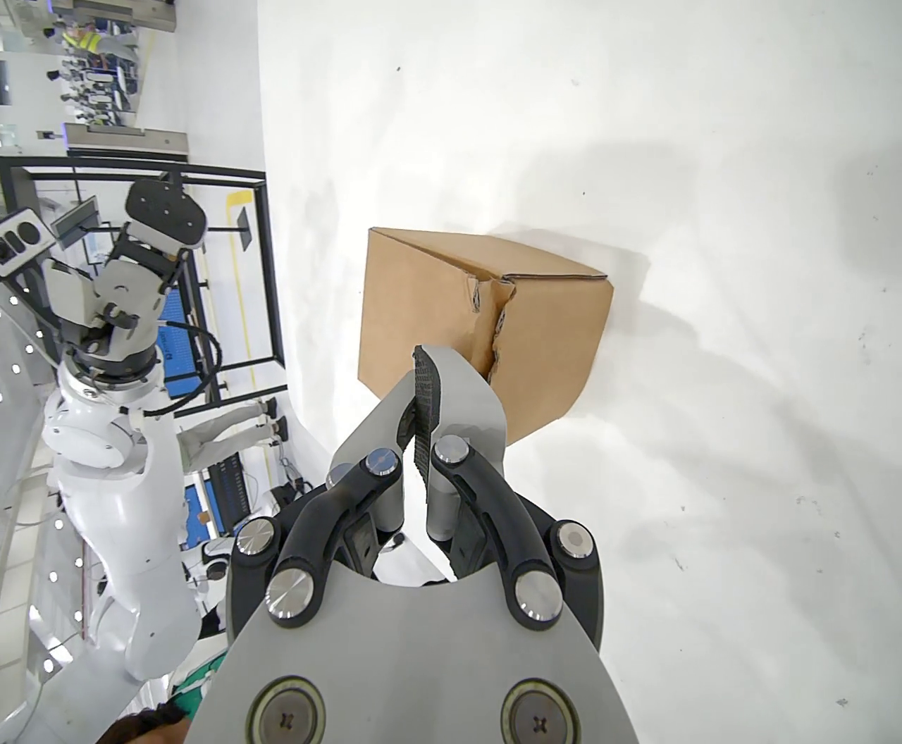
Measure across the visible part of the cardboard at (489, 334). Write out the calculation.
Real span ~ 12.0 cm
Endpoints: (364, 295), (590, 367)
Span in the image = sqrt((590 - 364)**2 + (367 - 295)**2) = 237 px
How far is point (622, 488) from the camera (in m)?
0.179
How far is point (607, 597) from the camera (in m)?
0.199
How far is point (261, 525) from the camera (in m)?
0.075
